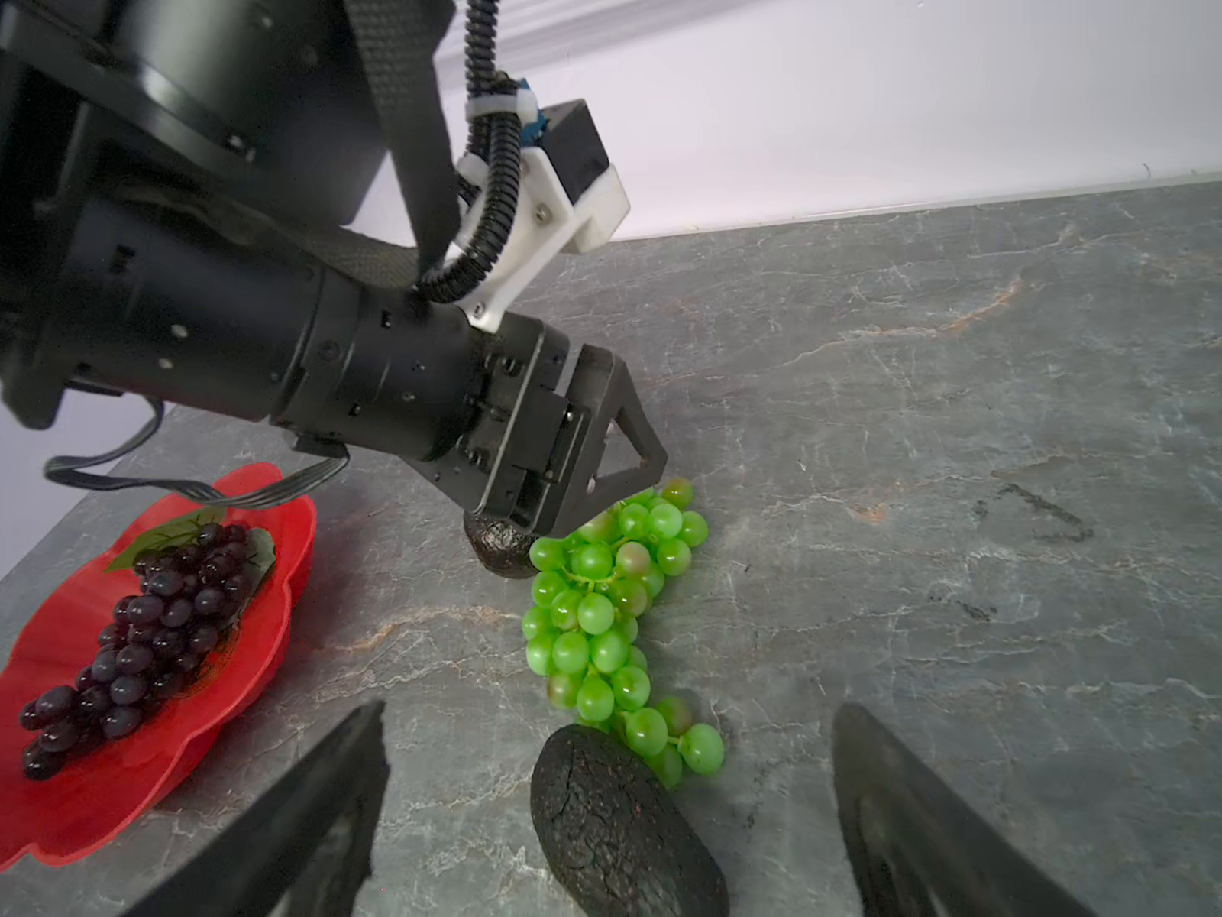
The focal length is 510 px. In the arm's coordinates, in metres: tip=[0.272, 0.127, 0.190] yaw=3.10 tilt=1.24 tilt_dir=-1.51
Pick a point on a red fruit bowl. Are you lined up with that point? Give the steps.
Red fruit bowl: pixel (24, 826)
Spot straight below the gripper: (727, 860)
Error right in the picture ≈ -0.388 m
Error up in the picture ≈ 0.026 m
Picture right, in the arm's axes = (cos(yaw), sin(yaw)) = (cos(3.10), sin(3.10)) = (-0.999, 0.042)
Picture up, in the arm's axes = (-sin(yaw), cos(yaw)) = (-0.042, -0.999)
Move = error right × picture right + error up × picture up = -0.388 × (-0.999, 0.042) + 0.026 × (-0.042, -0.999) = (0.387, -0.042) m
Target = tip + move = (0.272, 0.127) + (0.387, -0.042) = (0.659, 0.085) m
Length of the move = √(0.387² + (-0.042)²) = 0.389 m
Lined up (within 0.02 m)? 0.389 ≥ 0.02, so no
